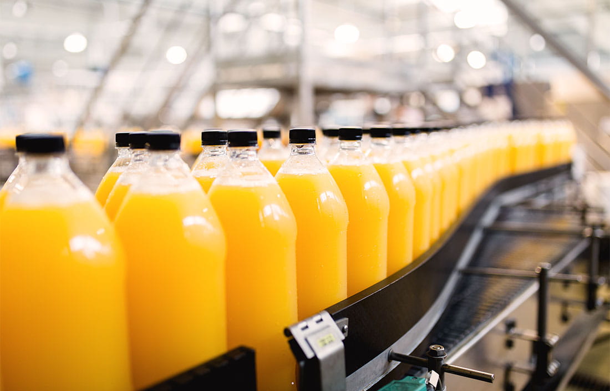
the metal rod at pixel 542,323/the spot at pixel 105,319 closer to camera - The spot at pixel 105,319.
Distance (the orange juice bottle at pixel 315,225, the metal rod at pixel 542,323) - 22.8 inches.
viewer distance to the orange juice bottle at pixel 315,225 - 32.0 inches.
